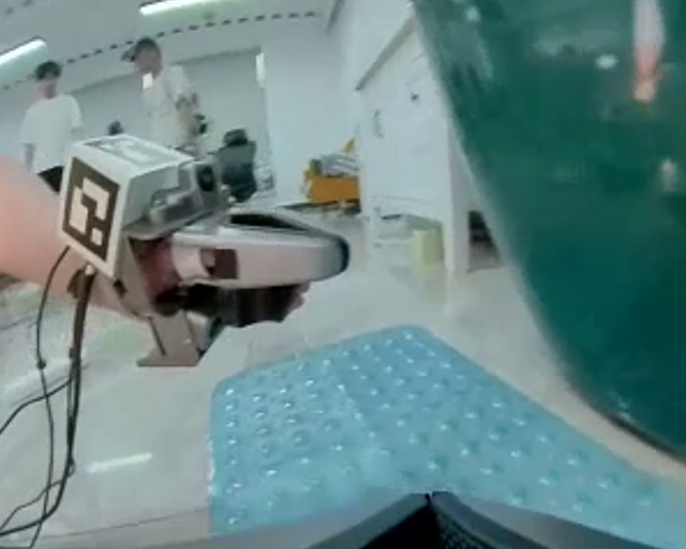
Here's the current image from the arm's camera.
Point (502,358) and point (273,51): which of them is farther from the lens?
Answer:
point (273,51)
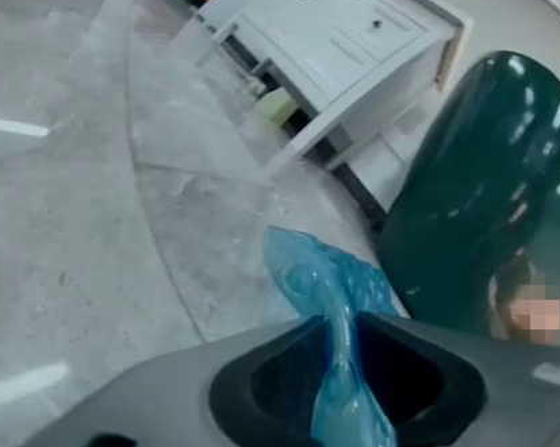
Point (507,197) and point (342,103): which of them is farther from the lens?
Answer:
point (342,103)
